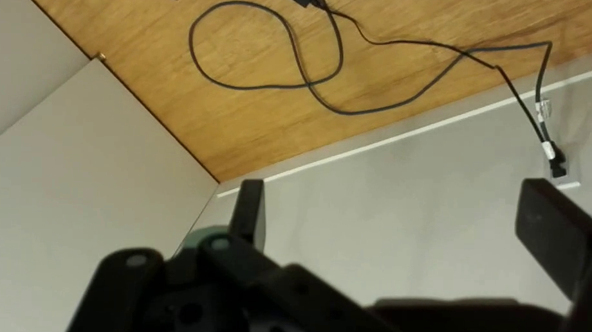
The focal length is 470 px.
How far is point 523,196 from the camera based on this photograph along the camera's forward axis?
0.154 meters

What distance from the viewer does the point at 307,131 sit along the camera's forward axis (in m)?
1.711

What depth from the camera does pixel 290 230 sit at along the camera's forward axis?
1.502 meters

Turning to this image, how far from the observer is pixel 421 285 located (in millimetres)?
1012

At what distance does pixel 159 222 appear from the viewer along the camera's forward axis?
1882 mm

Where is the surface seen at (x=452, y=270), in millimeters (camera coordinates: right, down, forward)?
(324, 216, 987)

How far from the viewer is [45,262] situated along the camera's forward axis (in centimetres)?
154.4

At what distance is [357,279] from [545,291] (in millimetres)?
439

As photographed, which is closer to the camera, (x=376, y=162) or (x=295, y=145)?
(x=376, y=162)

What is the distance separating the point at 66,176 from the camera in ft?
5.464

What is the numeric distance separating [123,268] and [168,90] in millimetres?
1825

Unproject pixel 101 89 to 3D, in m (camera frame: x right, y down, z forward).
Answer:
(-0.763, -0.301, 1.849)

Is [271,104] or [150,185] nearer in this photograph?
[271,104]

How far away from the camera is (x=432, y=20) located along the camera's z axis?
1242mm

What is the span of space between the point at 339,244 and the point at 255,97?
66.3 cm

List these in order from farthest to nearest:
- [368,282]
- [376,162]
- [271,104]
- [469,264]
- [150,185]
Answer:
1. [150,185]
2. [271,104]
3. [376,162]
4. [368,282]
5. [469,264]

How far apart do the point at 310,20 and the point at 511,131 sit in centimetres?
64.0
